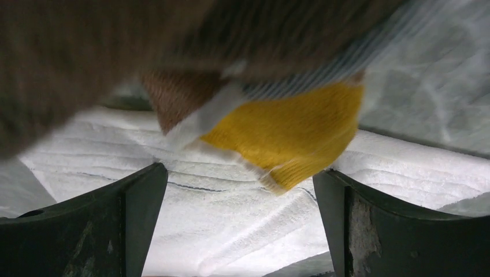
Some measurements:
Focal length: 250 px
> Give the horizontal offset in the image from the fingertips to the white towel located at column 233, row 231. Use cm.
1.0cm to the left.
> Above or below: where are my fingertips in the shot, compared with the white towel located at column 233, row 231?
Above.
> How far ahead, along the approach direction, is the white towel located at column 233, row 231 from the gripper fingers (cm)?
1.0cm.
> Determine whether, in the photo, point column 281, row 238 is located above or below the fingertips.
Below.
